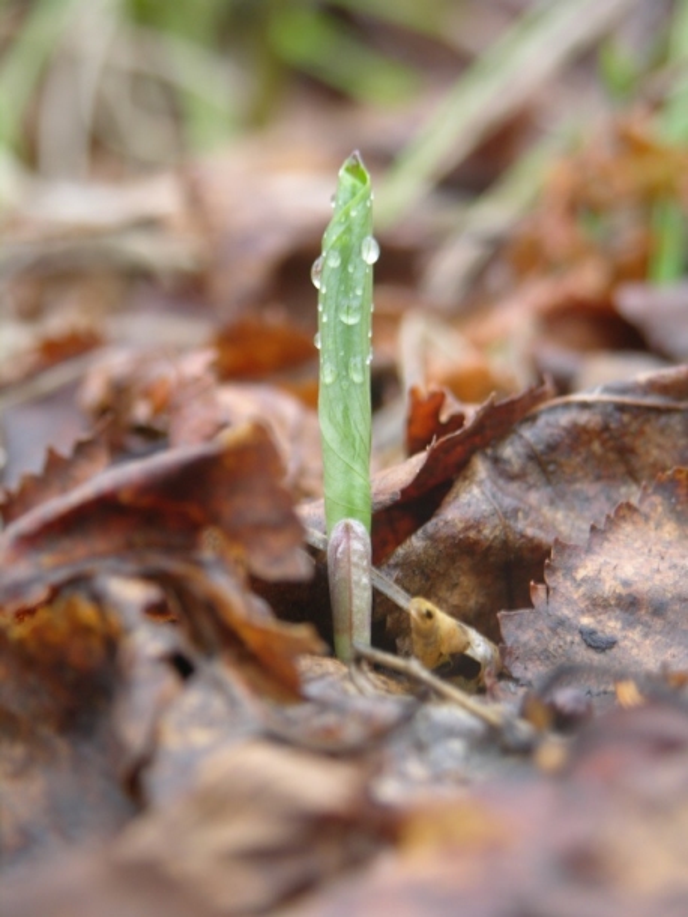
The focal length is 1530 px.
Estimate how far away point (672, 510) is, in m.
0.163
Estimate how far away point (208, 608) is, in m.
0.135
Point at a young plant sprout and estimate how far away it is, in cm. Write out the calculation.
Position in the image: (347, 400)
Edges: (347, 161), (347, 657)
Size in pixels = 657 − 161 = 496 px
Actual size ≈ 4.9 cm
Depth = focal length × actual size ÷ size in pixels = 1530 × 4.9 ÷ 496 = 15.1 cm
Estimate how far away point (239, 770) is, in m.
0.122
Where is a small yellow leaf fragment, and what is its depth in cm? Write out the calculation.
Position in the image: (446, 639)
Edges: (409, 614), (500, 666)
Size in pixels = √((500 − 409)² + (666 − 614)²) = 105 px
Actual size ≈ 1.1 cm
Depth = focal length × actual size ÷ size in pixels = 1530 × 1.1 ÷ 105 = 16.0 cm
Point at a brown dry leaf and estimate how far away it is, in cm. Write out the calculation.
Position in the image: (439, 471)
Edges: (373, 531), (546, 385)
Size in pixels = √((546 − 373)² + (531 − 385)²) = 226 px
Actual size ≈ 2.5 cm
Depth = focal length × actual size ÷ size in pixels = 1530 × 2.5 ÷ 226 = 16.9 cm
